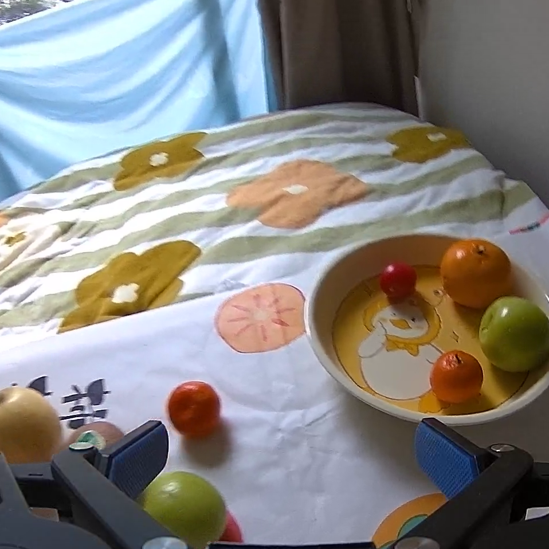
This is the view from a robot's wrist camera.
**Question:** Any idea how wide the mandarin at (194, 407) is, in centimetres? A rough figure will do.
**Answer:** Approximately 4 centimetres

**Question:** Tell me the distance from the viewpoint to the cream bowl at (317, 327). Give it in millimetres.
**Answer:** Approximately 313 millimetres

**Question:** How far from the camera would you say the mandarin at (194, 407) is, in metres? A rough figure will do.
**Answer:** Approximately 0.28 metres

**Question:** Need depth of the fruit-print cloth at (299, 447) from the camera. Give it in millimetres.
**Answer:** Approximately 279 millimetres

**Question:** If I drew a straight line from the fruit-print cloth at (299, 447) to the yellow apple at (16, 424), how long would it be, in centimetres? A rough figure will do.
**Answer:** Approximately 20 centimetres

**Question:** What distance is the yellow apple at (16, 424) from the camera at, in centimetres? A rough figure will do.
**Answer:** Approximately 25 centimetres

